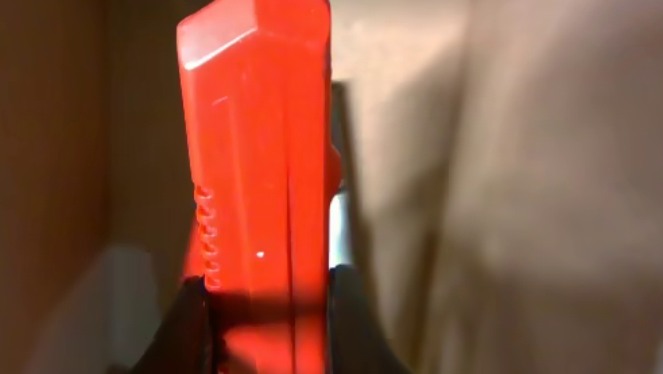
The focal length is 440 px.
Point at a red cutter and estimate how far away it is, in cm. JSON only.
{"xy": [256, 150], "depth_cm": 7.9}
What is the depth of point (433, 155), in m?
0.161
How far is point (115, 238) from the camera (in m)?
0.183
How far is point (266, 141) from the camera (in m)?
0.078
